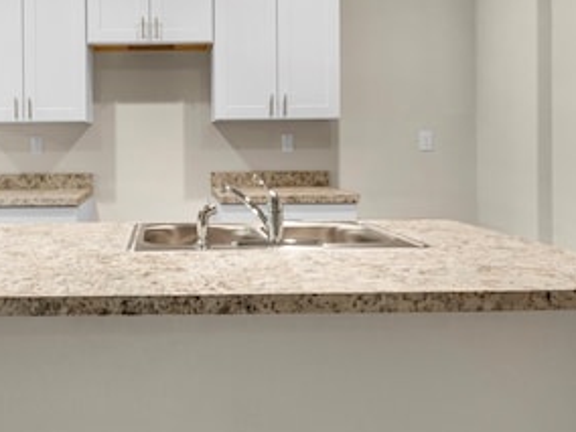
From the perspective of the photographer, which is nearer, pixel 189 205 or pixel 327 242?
pixel 327 242

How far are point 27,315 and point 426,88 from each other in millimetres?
3677

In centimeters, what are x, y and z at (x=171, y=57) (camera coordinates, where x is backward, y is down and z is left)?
(-423, -99, 73)

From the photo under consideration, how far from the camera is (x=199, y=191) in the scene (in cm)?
437

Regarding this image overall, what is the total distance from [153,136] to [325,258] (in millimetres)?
2796

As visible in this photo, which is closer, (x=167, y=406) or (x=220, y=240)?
(x=167, y=406)

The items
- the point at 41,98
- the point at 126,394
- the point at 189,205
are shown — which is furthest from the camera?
the point at 189,205

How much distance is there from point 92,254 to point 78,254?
4 centimetres

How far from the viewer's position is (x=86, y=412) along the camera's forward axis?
1485 mm

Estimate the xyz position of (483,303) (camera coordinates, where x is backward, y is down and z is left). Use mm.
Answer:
(-1440, 159, -360)

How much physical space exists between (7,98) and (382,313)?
9.48 ft

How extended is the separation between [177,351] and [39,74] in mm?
2681

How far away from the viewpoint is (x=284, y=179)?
4455 mm

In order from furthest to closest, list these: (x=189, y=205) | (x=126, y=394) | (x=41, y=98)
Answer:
(x=189, y=205) → (x=41, y=98) → (x=126, y=394)

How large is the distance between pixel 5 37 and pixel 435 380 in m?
3.04

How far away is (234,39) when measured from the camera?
3859 millimetres

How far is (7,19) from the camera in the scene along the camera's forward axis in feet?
11.8

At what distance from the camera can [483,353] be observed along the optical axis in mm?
1636

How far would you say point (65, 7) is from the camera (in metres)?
3.65

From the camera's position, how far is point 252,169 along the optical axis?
4420 mm

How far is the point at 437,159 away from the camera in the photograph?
15.2ft

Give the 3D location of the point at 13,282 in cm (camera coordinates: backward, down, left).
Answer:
(-136, 14, 56)
